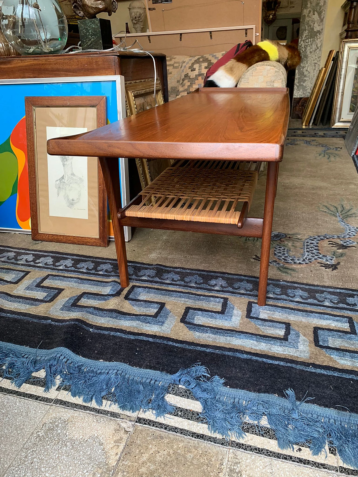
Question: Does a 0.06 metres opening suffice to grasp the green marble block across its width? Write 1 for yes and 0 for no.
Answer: 0

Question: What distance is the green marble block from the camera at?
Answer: approx. 1.58 metres

